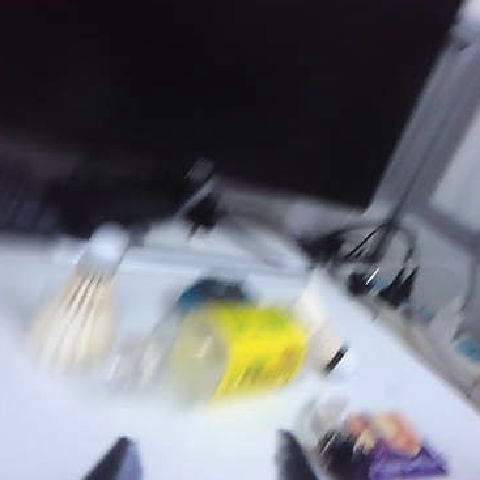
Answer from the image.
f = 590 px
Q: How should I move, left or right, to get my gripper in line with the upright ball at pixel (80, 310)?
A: left
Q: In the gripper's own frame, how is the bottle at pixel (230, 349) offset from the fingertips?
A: 1.8 cm left, 20.1 cm down, 24.7 cm forward
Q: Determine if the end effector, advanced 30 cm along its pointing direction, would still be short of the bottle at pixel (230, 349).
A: no
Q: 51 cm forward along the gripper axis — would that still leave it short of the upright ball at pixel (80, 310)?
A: no
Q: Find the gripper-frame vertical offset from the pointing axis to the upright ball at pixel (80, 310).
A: 17.5 cm down
